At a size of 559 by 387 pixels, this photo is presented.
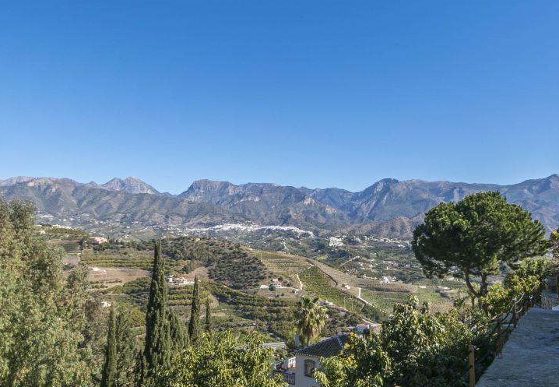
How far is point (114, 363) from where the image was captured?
21604mm

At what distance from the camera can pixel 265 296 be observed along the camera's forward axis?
239ft

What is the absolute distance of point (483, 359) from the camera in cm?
898

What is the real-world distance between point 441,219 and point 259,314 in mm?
48896

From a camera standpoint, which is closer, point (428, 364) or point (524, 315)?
point (428, 364)

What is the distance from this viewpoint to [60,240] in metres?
79.1

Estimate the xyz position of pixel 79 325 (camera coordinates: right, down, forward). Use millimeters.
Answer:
(-9817, 6649, 22643)

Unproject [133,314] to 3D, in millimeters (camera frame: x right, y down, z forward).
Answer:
(-15304, 13038, 48127)

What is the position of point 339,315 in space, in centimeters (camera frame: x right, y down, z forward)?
(892, 1768, 6162)

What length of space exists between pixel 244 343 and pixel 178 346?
637 inches

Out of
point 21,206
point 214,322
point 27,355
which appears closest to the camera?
point 27,355

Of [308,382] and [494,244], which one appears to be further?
[308,382]

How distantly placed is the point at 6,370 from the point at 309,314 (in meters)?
20.6

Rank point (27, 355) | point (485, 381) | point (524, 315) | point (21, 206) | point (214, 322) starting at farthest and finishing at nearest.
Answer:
point (214, 322) → point (21, 206) → point (27, 355) → point (524, 315) → point (485, 381)

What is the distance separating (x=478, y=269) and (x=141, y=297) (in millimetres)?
50850

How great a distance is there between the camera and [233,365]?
8614 millimetres

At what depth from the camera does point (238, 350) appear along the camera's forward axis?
8.94 meters

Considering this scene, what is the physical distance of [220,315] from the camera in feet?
194

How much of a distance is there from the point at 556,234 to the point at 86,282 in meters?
23.5

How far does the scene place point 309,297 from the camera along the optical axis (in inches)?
1248

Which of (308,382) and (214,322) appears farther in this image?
(214,322)

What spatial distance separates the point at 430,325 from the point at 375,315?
198 feet

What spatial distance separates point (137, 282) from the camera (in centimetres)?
6710
